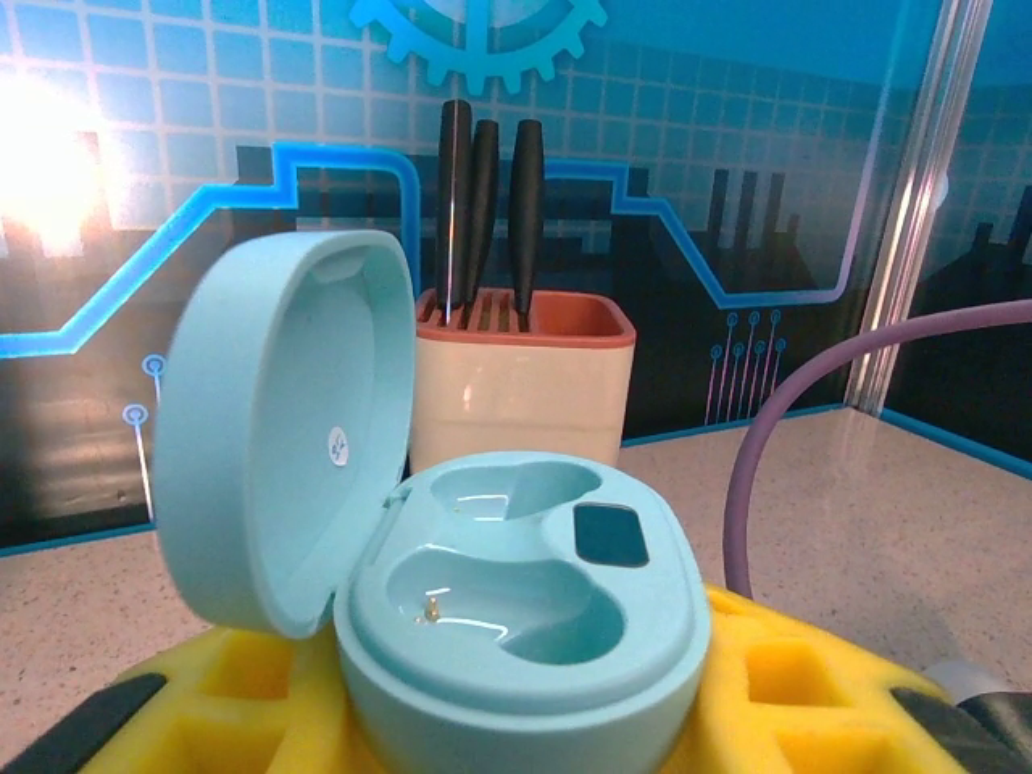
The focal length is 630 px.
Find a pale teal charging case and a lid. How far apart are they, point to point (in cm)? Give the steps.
Pale teal charging case: at (513, 595), depth ≈ 6.9 cm
Lid: at (281, 436), depth ≈ 6.8 cm
Offset across the image ≈ 3.1 cm
Depth offset = 6.9 - 6.8 = 0.1 cm
Total distance = √(offset across the image² + depth offset²) = √(3.1² + 0.1²) = 3.1 cm
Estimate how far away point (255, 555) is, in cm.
4.8
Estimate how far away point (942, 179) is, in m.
0.780
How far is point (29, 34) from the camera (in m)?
0.401
